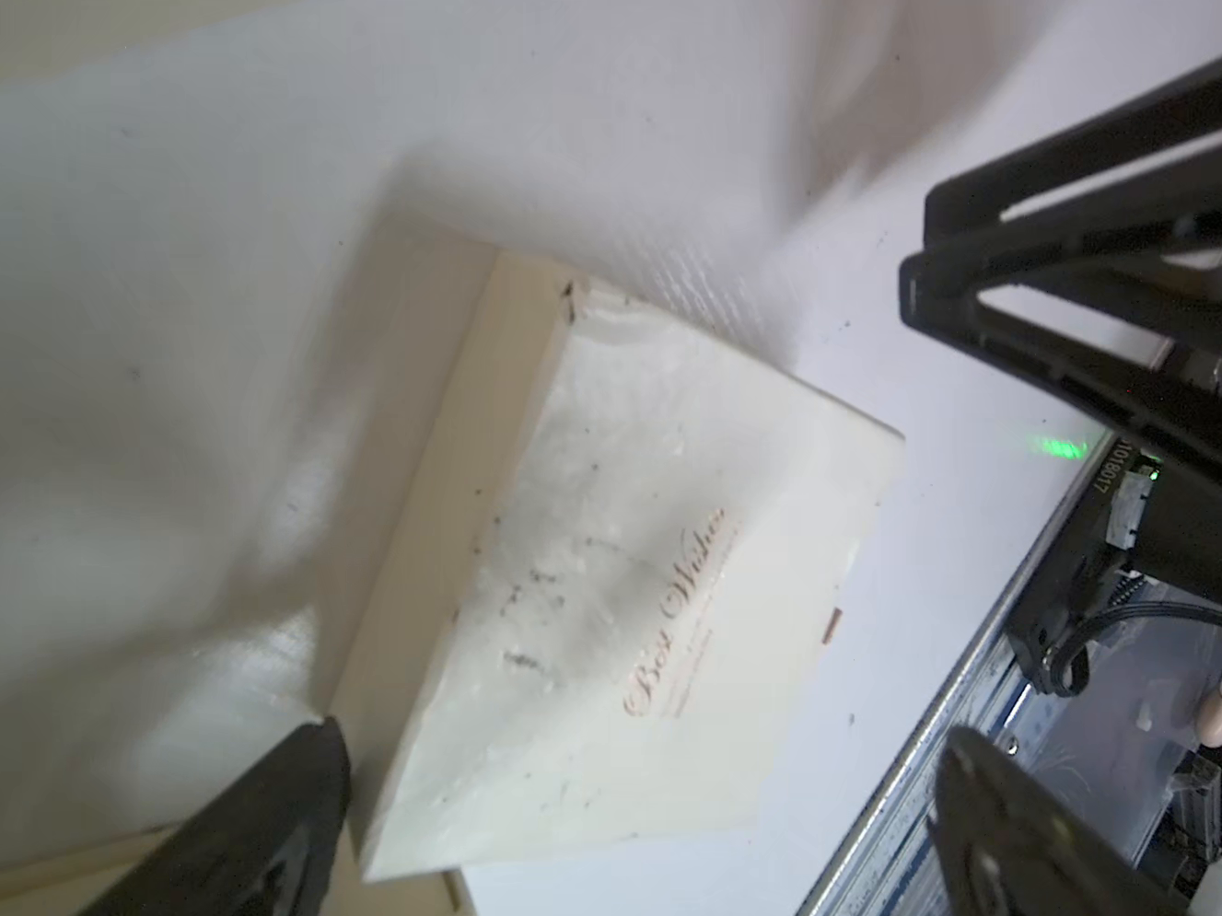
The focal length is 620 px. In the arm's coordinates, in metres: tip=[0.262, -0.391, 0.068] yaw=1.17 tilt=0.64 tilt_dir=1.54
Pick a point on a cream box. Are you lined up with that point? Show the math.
Cream box: pixel (619, 547)
Spot straight below the gripper: (576, 682)
Offset right in the picture ≈ 0.008 m
Offset up in the picture ≈ 0.023 m
Picture right, in the arm's axes = (cos(yaw), sin(yaw)) = (cos(1.17), sin(1.17)) = (0.390, 0.921)
Picture up, in the arm's axes = (-sin(yaw), cos(yaw)) = (-0.921, 0.390)
Move = offset right × picture right + offset up × picture up = 0.008 × (0.390, 0.921) + 0.023 × (-0.921, 0.390) = (-0.018, 0.016) m
Goal = tip + move = (0.262, -0.391) + (-0.018, 0.016) = (0.244, -0.375) m
Distance to move = √((-0.018)² + 0.016²) = 0.024 m
Lined up (within 0.02 m)? 0.024 ≥ 0.02, so no
